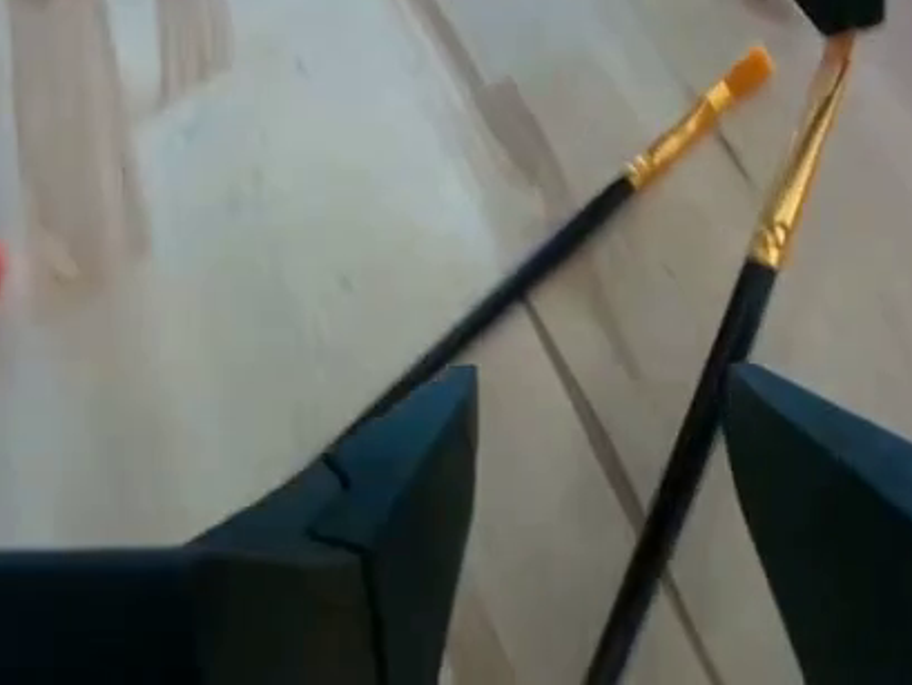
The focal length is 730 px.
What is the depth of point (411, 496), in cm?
6.6
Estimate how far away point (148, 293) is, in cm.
19.9
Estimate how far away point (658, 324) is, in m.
0.149
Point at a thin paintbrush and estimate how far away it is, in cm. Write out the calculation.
Pixel: (743, 81)
Endpoints: (373, 417), (767, 58)
Size in the image = sqrt((767 - 373)^2 + (417 - 58)^2) = 533 px
Real size ≈ 12.0 cm
Depth = focal length * real size / size in the image = 730 * 12.0 / 533 = 16.4 cm
